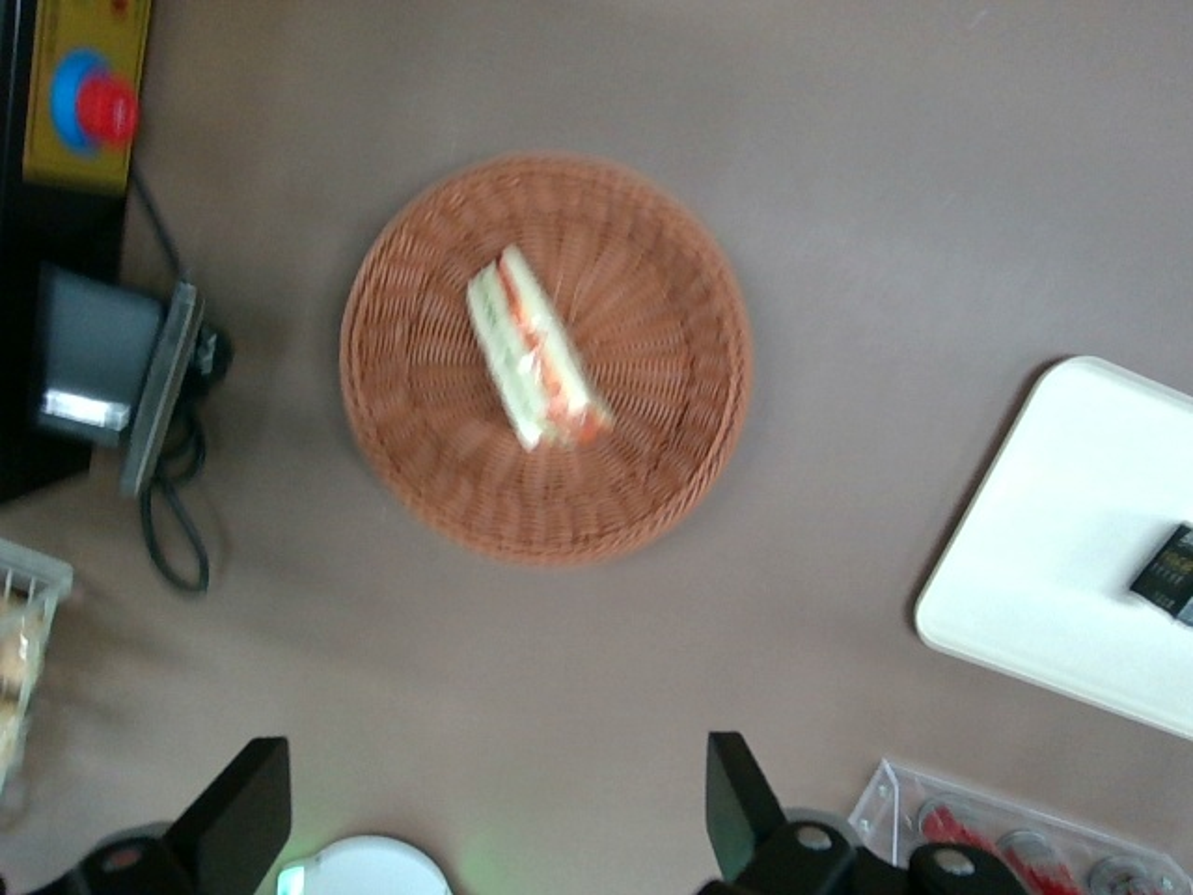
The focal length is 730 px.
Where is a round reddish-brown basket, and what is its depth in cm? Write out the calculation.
Location: (634, 493)
Opposite edges: (340, 359), (752, 359)
Span in pixels = 752 − 340 = 412 px
Actual span ≈ 29.5 cm
Depth = focal length × actual span ÷ span in pixels = 730 × 29.5 ÷ 412 = 52.3 cm
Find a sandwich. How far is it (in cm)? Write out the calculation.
Location: (535, 351)
Opposite edges: (491, 374), (565, 334)
Span in pixels = √((565 − 491)² + (374 − 334)²) = 84 px
Actual span ≈ 5.6 cm
Depth = focal length × actual span ÷ span in pixels = 730 × 5.6 ÷ 84 = 48.7 cm
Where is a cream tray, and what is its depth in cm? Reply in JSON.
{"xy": [1046, 558], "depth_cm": 61.3}
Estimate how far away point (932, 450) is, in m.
0.59
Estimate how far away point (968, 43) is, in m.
0.51
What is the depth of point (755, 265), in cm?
55.2
